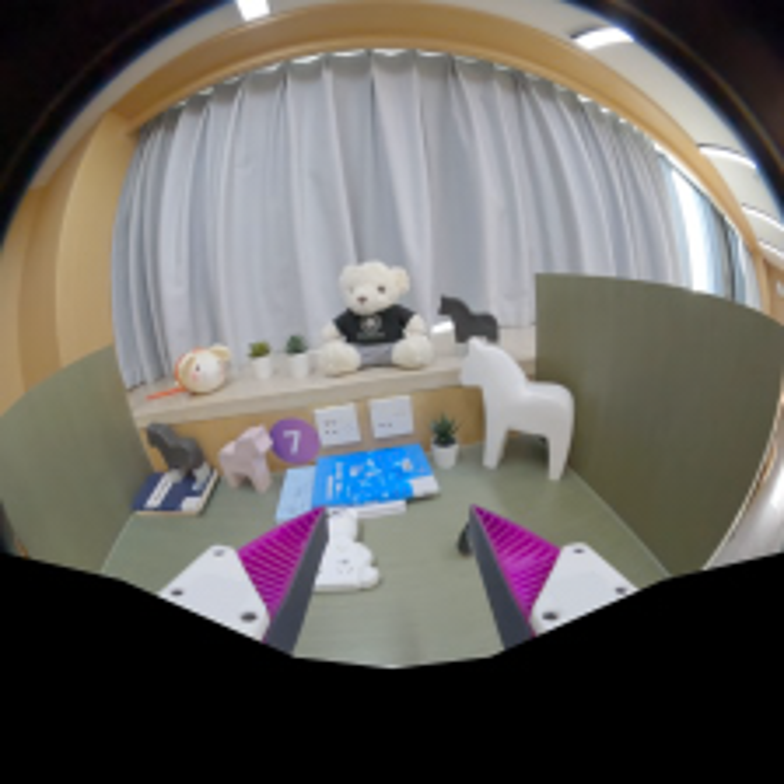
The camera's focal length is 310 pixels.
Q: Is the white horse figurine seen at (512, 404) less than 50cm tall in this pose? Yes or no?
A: yes
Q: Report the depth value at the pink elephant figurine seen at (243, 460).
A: 57.3cm
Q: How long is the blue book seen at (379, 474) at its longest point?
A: 23.2cm
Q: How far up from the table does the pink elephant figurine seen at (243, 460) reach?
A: 14.7cm
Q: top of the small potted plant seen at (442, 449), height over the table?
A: 10.0cm
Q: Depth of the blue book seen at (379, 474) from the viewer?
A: 59.5cm
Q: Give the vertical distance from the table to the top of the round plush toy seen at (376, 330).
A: 41.1cm
